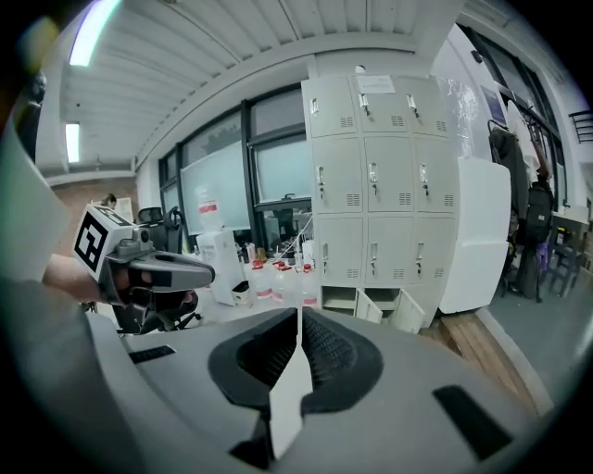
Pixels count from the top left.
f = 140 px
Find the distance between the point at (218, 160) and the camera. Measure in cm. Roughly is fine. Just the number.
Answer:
190
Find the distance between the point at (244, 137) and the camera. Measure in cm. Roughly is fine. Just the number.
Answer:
158
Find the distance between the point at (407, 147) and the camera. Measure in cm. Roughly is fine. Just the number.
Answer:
60
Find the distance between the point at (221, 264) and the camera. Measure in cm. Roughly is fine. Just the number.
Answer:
138
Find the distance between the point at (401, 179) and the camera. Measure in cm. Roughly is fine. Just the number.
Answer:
65
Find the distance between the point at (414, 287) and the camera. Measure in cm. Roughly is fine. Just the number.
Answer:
75
